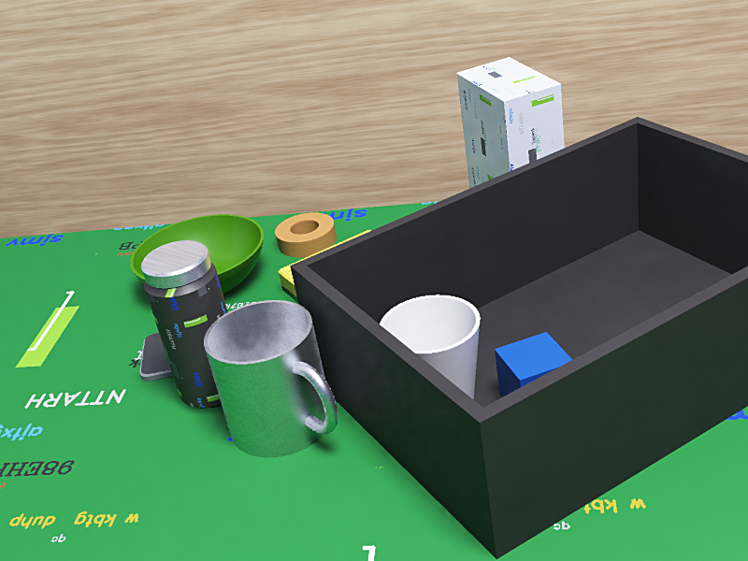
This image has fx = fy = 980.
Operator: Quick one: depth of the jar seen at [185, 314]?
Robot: 79.4 cm
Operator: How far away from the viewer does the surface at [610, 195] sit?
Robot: 94.8 cm
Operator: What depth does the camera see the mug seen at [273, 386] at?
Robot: 74.8 cm
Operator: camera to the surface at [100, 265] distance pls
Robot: 111.0 cm
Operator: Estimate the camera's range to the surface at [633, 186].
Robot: 96.0 cm
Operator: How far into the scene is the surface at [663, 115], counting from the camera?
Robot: 138.8 cm
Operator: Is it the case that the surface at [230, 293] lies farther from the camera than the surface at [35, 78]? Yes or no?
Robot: No
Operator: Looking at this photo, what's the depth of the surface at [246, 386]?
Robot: 74.8 cm
